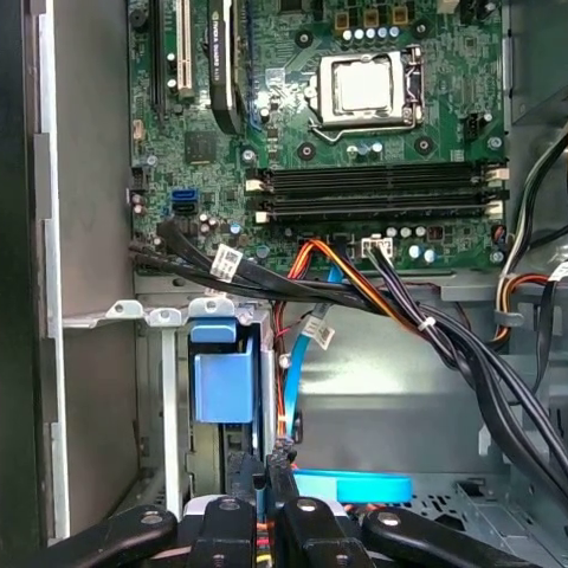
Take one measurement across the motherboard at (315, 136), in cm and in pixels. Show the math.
Actual span ≈ 24.3 cm
Opposite edges: (131, 136), (504, 136)
Span in the image = 504 - 131 = 373 px
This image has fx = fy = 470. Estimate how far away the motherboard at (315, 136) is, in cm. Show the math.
Depth = focal length × actual span / span in the image = 470 × 24.3 / 373 = 30.6 cm
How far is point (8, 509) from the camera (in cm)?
17.0
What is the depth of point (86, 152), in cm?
24.8
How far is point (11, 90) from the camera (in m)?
0.167
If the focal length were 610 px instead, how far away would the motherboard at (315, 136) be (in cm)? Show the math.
Depth = focal length × actual span / span in the image = 610 × 24.3 / 373 = 39.7 cm
